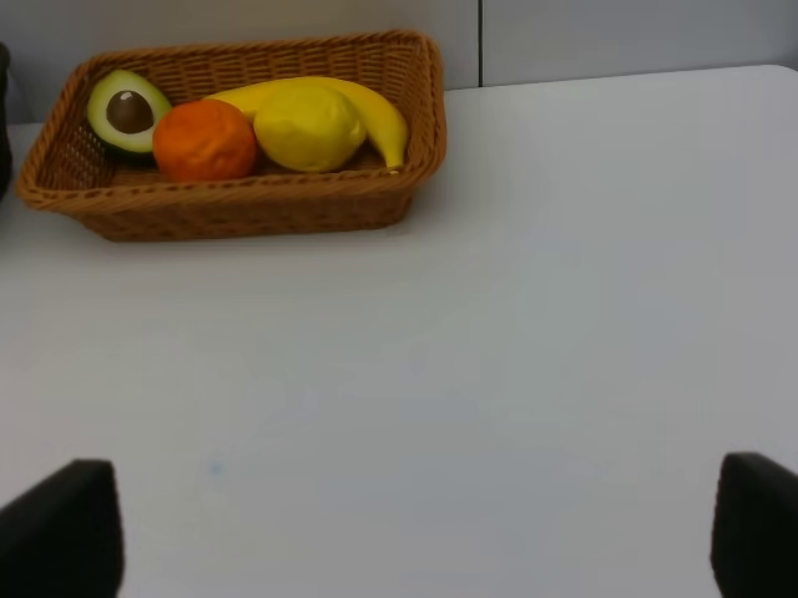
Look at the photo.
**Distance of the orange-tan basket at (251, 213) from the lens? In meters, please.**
It's 0.526 m away.

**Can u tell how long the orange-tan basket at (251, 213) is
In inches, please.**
It's about 11.7 in long.

